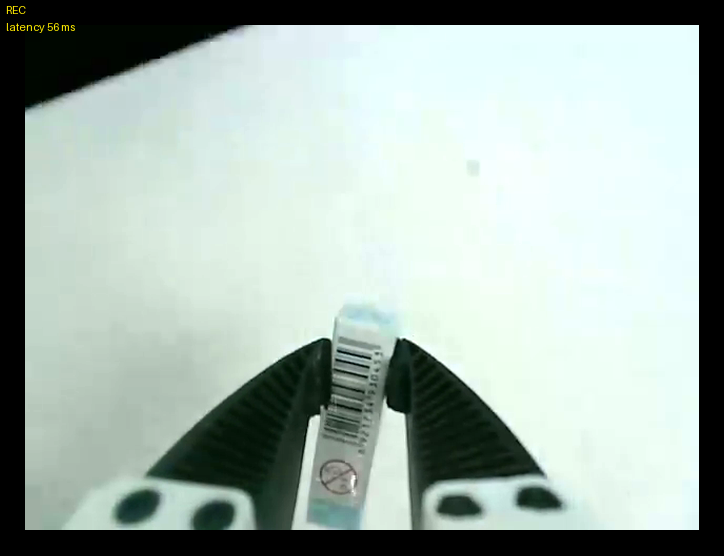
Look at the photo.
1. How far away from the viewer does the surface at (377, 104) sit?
Looks like 30.3 centimeters.
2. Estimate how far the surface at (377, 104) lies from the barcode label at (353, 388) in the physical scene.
Approximately 21.9 centimeters.
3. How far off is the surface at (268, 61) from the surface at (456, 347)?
My estimate is 21.8 centimeters.
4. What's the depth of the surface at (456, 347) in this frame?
Close to 28.6 centimeters.
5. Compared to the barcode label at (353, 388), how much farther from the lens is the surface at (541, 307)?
The gap is 15.1 centimeters.
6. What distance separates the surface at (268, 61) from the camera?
Estimated at 30.8 centimeters.
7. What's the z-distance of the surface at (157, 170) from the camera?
I'd say 30.6 centimeters.
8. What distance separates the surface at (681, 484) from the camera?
27.1 centimeters, roughly.
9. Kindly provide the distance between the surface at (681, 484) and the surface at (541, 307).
My estimate is 12.6 centimeters.
